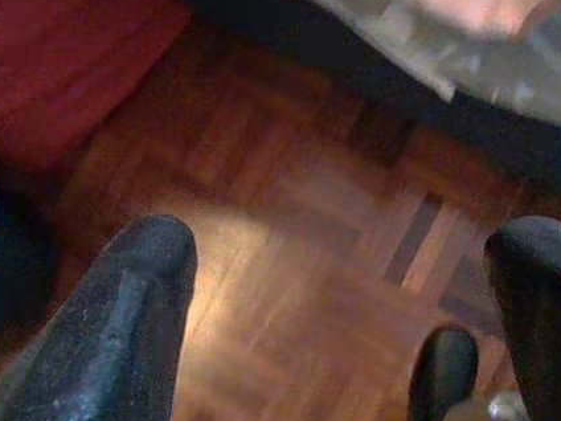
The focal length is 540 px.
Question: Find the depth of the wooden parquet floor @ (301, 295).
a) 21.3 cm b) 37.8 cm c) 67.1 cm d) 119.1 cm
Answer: c) 67.1 cm

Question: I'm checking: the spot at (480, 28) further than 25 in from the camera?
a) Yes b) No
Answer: b) No

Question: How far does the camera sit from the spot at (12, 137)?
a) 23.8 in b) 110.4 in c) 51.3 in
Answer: a) 23.8 in

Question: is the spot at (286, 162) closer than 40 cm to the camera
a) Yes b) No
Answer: b) No

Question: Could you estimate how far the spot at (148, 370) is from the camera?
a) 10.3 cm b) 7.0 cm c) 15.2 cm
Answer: b) 7.0 cm

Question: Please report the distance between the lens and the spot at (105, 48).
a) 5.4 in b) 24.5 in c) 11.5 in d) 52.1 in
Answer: b) 24.5 in

